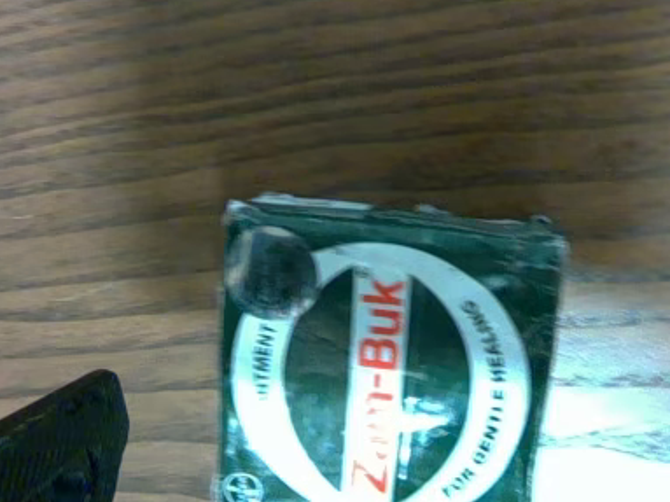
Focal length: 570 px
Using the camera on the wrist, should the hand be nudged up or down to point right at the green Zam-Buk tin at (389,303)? up
